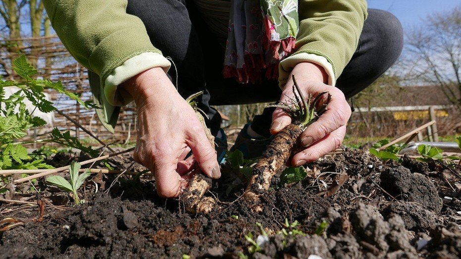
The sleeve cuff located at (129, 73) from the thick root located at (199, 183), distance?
roughly 6.9 inches

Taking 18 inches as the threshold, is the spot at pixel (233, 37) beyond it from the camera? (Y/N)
Y

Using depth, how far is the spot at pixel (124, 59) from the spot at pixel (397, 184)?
roughly 16.0 inches

